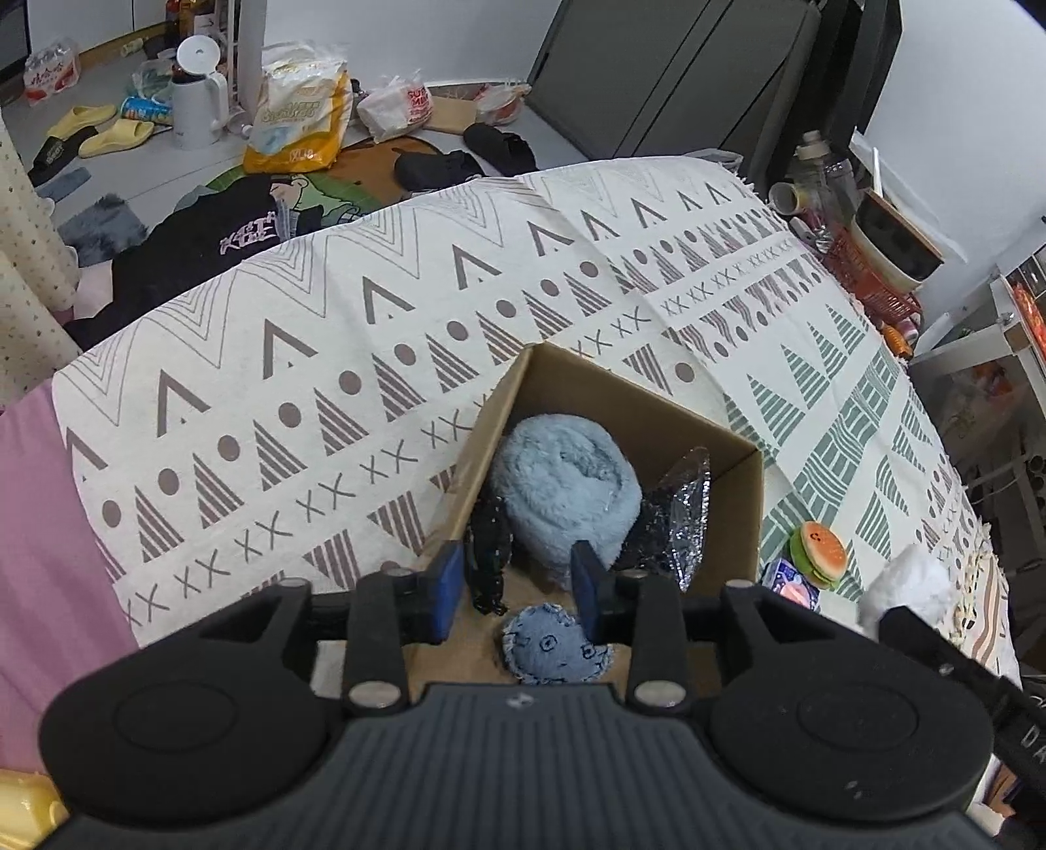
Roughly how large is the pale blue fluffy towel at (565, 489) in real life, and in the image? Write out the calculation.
Real span ≈ 9.0 cm
Endpoints: (519, 422), (614, 560)
Apparent span = √((614 − 519)² + (560 − 422)²) = 168 px
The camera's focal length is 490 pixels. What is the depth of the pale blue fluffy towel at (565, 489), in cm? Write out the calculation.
Distance = focal length × real span / apparent span = 490 × 9.0 / 168 = 26.2 cm
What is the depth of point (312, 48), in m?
0.750
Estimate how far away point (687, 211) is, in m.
0.509
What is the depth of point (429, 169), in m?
1.014
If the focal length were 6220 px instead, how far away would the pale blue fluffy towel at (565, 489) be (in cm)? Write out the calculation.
Distance = focal length × real span / apparent span = 6220 × 9.0 / 168 = 333.2 cm
